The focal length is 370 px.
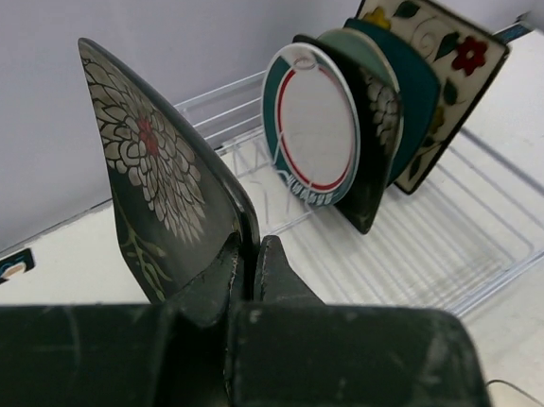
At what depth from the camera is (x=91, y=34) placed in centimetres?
37.5

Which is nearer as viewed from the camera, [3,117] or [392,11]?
[3,117]

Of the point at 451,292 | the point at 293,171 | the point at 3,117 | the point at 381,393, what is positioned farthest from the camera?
the point at 293,171

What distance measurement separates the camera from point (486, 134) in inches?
23.11

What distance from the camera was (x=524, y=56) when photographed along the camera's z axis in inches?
27.54

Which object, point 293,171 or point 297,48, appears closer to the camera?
point 297,48

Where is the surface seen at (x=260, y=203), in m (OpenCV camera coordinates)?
(-0.016, 0.000, 0.520)

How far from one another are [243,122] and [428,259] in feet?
1.09

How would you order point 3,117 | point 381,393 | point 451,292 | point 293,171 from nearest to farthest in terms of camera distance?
point 381,393 → point 3,117 → point 451,292 → point 293,171

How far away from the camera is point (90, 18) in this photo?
14.28 inches

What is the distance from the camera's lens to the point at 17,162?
1.399ft

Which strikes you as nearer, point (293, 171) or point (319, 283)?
point (319, 283)

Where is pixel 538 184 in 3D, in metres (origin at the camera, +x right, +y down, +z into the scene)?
(0.385, -0.027, 0.531)

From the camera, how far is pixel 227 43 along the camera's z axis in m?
0.47

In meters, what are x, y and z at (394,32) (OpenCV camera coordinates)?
(0.157, -0.219, 0.471)

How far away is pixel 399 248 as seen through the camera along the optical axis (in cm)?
47.7

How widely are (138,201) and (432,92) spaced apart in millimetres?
332

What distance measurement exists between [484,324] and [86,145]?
1.721 ft

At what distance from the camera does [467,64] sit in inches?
15.74

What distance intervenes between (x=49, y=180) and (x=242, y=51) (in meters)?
0.30

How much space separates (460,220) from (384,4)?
0.985 ft

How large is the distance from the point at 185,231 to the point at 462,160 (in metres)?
0.51

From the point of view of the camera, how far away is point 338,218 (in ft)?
1.66
